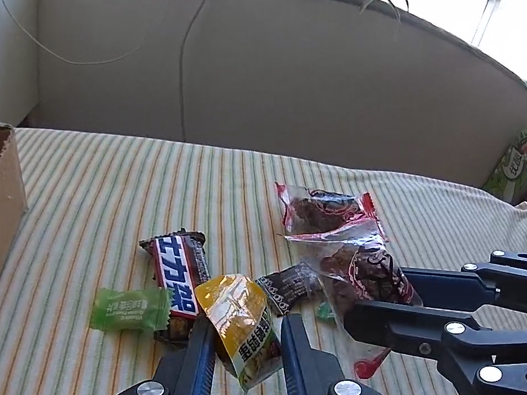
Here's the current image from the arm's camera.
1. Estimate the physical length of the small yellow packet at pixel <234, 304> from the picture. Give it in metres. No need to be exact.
It comes to about 0.04m.
